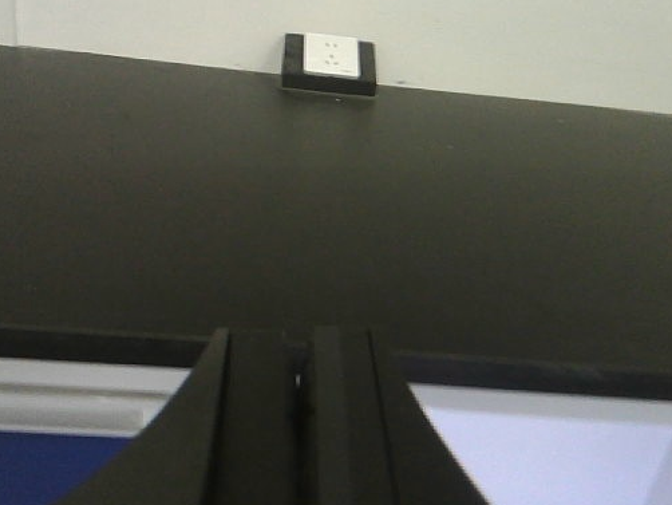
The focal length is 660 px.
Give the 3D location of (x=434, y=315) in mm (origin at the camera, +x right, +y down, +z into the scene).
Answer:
(70, 45, 485)

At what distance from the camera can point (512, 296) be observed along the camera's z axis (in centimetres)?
52.8

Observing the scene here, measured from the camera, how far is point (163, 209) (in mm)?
572

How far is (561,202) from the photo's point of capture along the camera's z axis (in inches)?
28.27

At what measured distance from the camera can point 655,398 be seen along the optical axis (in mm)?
484

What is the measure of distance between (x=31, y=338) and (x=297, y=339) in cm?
16.6

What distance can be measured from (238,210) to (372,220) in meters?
0.124

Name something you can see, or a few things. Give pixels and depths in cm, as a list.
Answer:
- black socket box (331, 62): 101.2 cm

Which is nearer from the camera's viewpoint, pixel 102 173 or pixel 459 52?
pixel 102 173

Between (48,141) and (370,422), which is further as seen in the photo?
(48,141)

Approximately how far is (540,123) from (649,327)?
54.5 centimetres

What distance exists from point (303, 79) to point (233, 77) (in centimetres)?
11.4

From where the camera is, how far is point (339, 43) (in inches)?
40.90

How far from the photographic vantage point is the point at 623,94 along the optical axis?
114.9cm

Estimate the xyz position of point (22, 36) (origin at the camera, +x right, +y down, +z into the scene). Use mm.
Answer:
(-496, -341, 1010)

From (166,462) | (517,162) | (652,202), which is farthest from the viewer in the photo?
(517,162)

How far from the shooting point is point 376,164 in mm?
753

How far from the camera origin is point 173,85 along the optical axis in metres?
0.933
